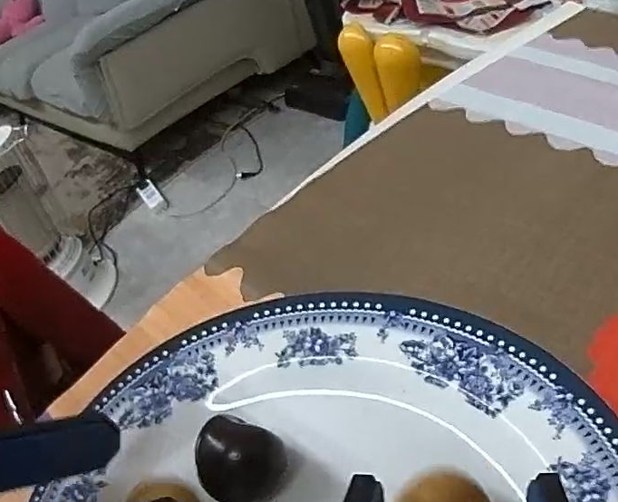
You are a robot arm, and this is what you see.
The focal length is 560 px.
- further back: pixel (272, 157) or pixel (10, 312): pixel (272, 157)
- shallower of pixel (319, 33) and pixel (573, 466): pixel (573, 466)
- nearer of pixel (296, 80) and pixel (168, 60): pixel (168, 60)
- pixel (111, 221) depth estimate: 1.73 meters
